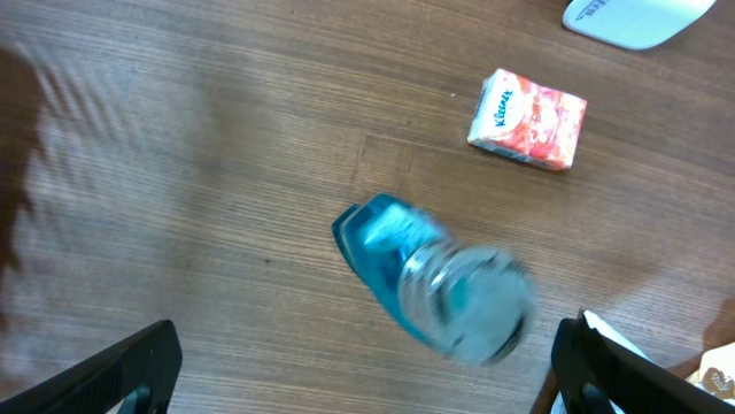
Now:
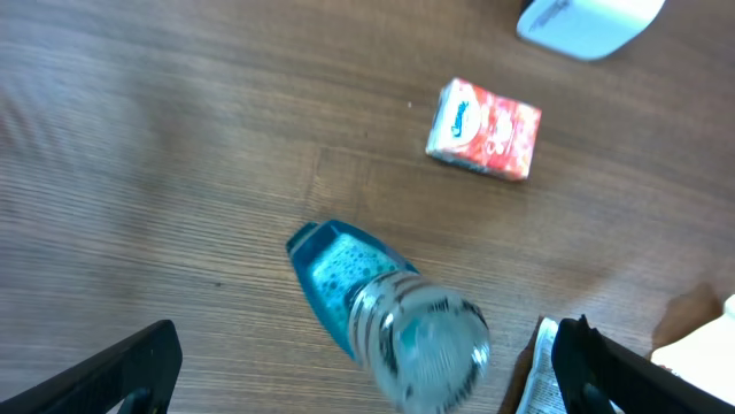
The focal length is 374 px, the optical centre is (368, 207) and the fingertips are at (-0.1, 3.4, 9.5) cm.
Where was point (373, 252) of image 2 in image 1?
[422, 223]
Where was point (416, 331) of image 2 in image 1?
[464, 287]
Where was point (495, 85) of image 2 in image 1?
[539, 76]
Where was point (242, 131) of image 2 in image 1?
[293, 118]
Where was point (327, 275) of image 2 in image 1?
[378, 243]
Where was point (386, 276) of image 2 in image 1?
[434, 243]
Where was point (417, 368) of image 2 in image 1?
[465, 319]
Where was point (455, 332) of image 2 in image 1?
[502, 290]
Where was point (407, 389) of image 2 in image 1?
[455, 337]
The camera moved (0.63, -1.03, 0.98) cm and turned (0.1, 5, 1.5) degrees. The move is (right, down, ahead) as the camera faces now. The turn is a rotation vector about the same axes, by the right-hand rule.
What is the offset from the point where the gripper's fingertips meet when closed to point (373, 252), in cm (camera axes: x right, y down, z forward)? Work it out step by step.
In image 1: (422, 223)
Lens distortion: small
With the camera's turn undone = (422, 223) rotated by (-0.1, -5, -1.5) degrees = (389, 223)
Disparity in y = 223 - 252 = -29 px
Pixels from centre = 223 - 207 = 16 px
Depth = (focal length * move down - pixels from centre * move ahead) / disparity = (374 * (-1.03) - 16 * 0.98) / (-29) = (-385.22 - 15.68) / (-29) = -400.9 / (-29) = 13.8 cm
Right of the camera = (x - centre x) * depth / focal length = (373 - 368) * 13.8 / 374 = 0.2 cm
Down from the camera = (y - centre y) * depth / focal length = (252 - 207) * 13.8 / 374 = 1.7 cm
Offset = (right, down, depth) - fingertips = (0.2, 1.7, 13.8) - (-0.1, 3.4, 9.5) = (0.3, -1.7, 4.3) cm
Between the fingers? no
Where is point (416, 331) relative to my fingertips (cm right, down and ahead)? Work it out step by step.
In image 1: (464, 287)
Lens distortion: small
With the camera's turn undone = (464, 287) rotated by (-0.1, -5, -1.5) degrees = (432, 284)
Disparity in y = 284 - 331 = -47 px
Pixels from centre = 284 - 207 = 77 px
Depth = (focal length * move down - pixels from centre * move ahead) / disparity = (374 * (-1.03) - 77 * 0.98) / (-47) = (-385.22 - 75.46) / (-47) = -460.68 / (-47) = 9.8 cm
Right of the camera = (x - centre x) * depth / focal length = (416 - 368) * 9.8 / 374 = 1.3 cm
Down from the camera = (y - centre y) * depth / focal length = (331 - 207) * 9.8 / 374 = 3.2 cm
Offset = (right, down, depth) - fingertips = (1.3, 3.2, 9.8) - (-0.1, 3.4, 9.5) = (1.4, -0.2, 0.3) cm
Between the fingers? yes
